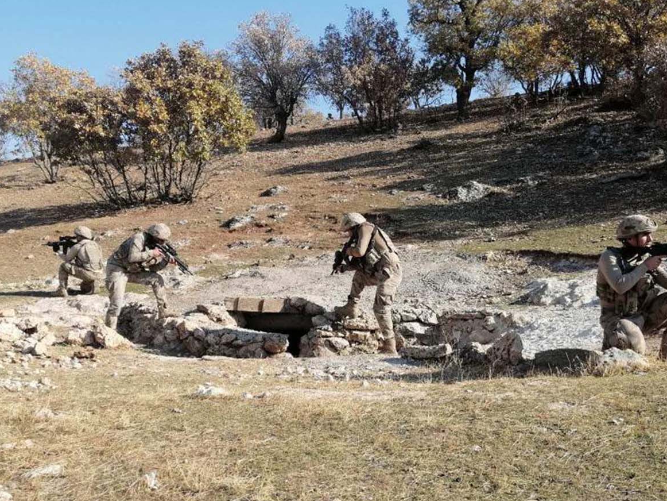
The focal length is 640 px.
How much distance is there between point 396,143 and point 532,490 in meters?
26.8

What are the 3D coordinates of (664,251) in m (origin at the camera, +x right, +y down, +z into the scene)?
(3.37, 0.01, 6.39)

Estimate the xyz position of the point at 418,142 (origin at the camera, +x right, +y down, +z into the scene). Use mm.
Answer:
(3787, -4783, 28310)

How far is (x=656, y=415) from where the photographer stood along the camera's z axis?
14.4ft

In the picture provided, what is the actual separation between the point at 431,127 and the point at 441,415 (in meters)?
29.7

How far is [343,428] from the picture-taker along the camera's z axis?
452 cm

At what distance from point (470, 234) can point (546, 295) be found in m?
5.96

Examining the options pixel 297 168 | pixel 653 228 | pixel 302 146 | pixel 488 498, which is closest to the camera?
pixel 488 498

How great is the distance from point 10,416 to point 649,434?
4.56m

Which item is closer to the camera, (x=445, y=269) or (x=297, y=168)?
(x=445, y=269)

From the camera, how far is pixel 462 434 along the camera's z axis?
4.28 m

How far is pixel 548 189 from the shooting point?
759 inches

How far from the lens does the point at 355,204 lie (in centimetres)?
2040

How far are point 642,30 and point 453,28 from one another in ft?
35.2

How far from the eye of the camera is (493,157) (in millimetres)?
24232

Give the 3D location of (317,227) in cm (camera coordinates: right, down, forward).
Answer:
(-45, -65, 1856)

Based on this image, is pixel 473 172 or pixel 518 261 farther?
pixel 473 172

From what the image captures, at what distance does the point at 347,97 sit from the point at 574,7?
1272 centimetres

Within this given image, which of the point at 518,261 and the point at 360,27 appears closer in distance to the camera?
the point at 518,261

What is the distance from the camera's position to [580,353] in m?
6.33

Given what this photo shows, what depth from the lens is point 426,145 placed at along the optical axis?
27448mm

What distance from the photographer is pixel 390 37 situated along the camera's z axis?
114 ft

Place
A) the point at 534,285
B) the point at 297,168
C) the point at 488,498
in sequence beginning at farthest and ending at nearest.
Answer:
the point at 297,168, the point at 534,285, the point at 488,498
